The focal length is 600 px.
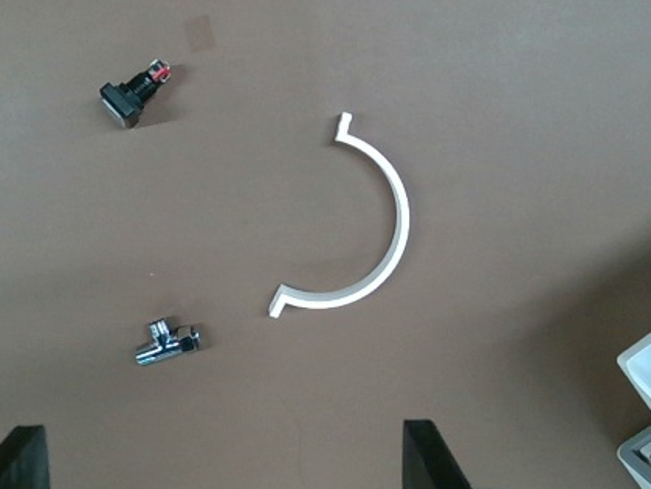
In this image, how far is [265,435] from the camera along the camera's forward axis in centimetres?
58.6

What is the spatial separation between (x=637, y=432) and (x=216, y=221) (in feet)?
1.477

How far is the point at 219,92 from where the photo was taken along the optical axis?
531 millimetres

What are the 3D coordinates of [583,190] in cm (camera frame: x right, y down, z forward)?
(23.4, -5.0, 57.0)

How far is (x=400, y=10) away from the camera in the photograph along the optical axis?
53.2cm

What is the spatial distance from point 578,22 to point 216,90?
1.083 feet

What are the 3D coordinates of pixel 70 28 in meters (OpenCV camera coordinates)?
(-0.230, -0.194, 0.511)

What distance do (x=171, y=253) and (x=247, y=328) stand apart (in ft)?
0.328

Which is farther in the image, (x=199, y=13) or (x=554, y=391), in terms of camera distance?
(x=554, y=391)

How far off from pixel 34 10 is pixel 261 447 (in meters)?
0.460

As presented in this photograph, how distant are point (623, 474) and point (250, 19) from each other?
1.831ft

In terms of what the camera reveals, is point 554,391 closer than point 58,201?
No

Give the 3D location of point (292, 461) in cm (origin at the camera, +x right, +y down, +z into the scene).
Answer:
(-3.4, 20.9, 59.2)

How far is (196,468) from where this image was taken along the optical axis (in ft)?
1.924

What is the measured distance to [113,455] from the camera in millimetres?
578

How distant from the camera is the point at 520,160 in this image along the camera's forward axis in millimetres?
562

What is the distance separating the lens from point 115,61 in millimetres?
518

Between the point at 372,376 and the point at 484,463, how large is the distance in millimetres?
140

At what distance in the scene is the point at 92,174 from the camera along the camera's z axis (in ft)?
1.749

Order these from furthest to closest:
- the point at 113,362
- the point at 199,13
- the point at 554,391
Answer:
the point at 554,391, the point at 113,362, the point at 199,13

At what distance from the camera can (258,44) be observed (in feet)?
1.728

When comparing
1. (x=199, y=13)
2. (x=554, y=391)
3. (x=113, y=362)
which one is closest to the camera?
(x=199, y=13)
